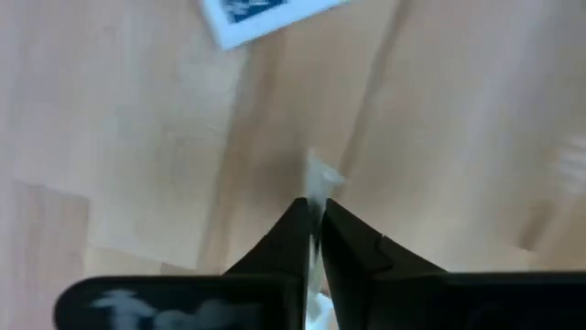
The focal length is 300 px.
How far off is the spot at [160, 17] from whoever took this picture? 9.5cm
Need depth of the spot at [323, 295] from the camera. 12.3cm
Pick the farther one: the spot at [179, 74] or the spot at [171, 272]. the spot at [171, 272]
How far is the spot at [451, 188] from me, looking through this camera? 11.3cm
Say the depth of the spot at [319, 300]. 12.3cm
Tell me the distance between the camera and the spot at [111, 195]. 11.1cm
